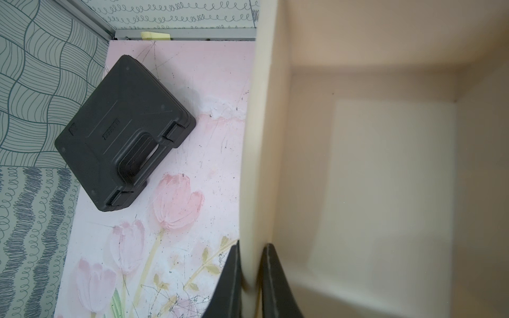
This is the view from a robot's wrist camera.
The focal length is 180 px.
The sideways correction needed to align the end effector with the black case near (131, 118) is 21.8 centimetres to the left.
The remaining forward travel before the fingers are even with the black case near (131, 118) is 25.8 centimetres.
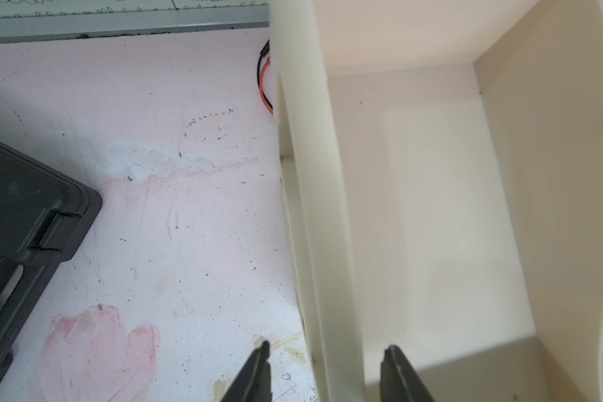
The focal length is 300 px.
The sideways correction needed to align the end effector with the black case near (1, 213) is 27.0 centimetres to the left.
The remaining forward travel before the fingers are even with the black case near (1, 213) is 15.1 centimetres.
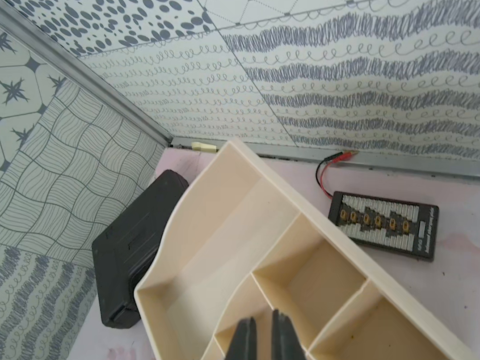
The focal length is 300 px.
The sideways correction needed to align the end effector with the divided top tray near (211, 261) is 4.3 centimetres to the left.
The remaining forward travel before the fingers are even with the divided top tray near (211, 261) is 13.3 centimetres.
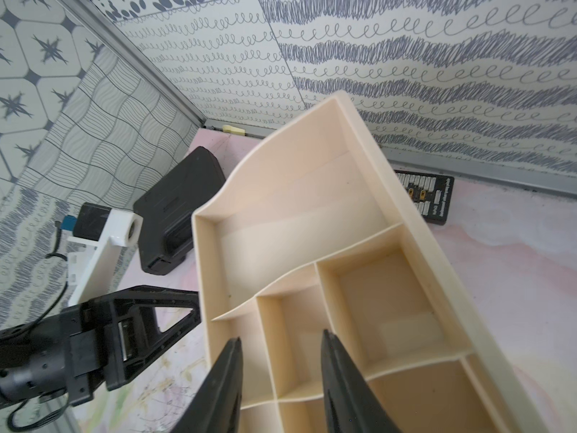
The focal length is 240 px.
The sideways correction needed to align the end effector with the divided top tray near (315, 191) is 2.8 centimetres to the right.
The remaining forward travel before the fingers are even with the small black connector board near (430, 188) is 27.7 centimetres.
